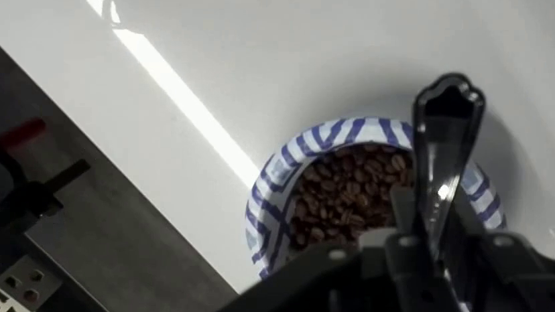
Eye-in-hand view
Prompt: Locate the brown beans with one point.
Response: (344, 193)

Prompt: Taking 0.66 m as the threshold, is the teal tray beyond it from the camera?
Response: The camera can't see the teal tray from here.

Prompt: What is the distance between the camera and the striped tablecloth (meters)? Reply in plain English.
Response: This image doesn't seem to have a striped tablecloth in it.

